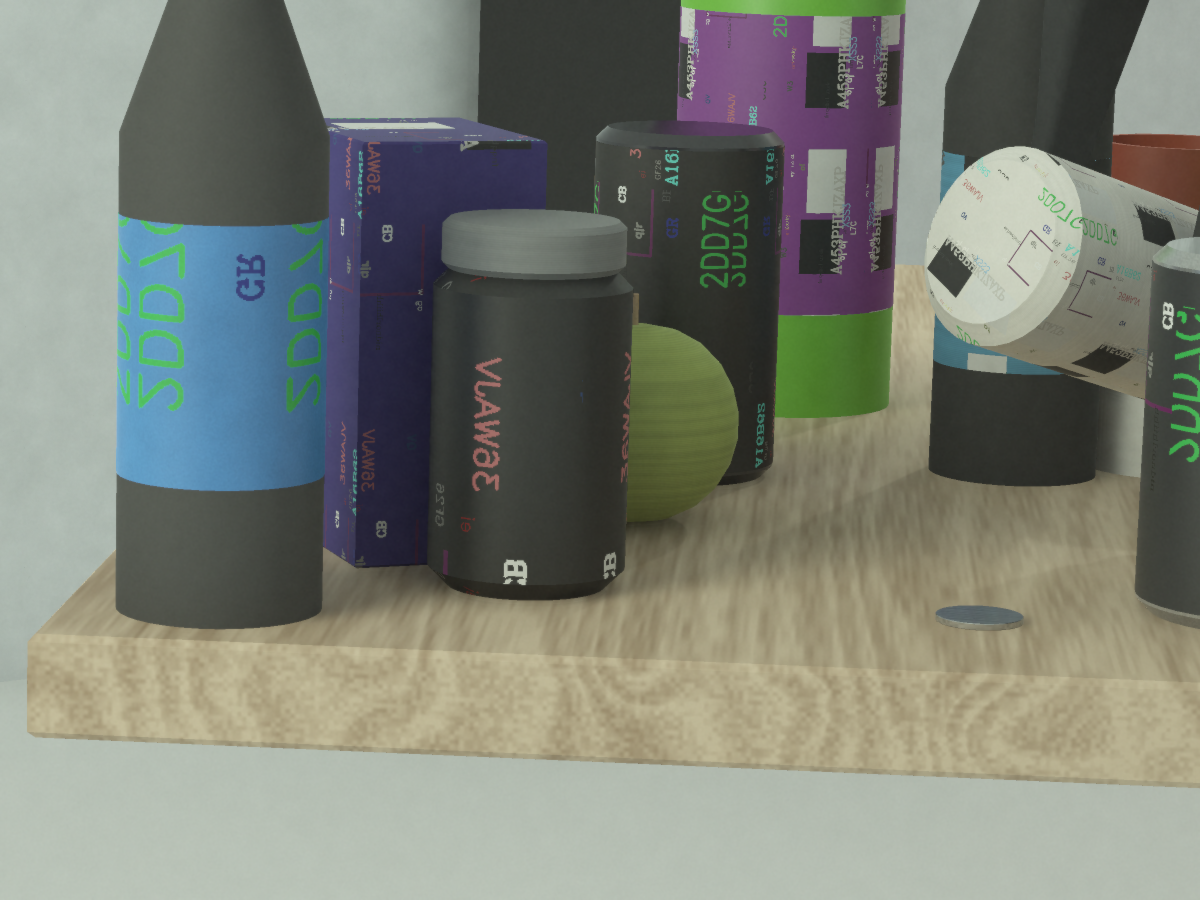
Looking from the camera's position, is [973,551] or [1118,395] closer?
[973,551]

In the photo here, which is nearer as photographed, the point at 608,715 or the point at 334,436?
the point at 608,715

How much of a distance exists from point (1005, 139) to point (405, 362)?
0.884ft

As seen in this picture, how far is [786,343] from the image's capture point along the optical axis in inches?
58.19

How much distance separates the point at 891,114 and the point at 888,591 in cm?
36.5

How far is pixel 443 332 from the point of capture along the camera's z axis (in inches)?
44.60

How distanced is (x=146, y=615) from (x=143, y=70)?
0.15 metres

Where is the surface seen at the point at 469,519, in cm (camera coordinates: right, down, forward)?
(-3.9, 2.1, 113.2)

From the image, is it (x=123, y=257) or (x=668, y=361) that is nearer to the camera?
(x=123, y=257)

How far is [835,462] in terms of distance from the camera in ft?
4.55

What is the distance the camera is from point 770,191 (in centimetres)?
132.5

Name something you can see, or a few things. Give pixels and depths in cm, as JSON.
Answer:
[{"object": "jar", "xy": [530, 404], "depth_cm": 112.1}]

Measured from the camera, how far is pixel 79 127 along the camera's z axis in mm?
3981

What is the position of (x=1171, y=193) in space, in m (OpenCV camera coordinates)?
(0.219, -0.098, 1.466)

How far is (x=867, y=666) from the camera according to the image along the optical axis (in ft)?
3.49

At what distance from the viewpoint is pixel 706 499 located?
51.49 inches

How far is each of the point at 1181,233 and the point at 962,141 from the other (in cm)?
13.7

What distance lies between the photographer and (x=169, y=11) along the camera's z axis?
3.538 ft
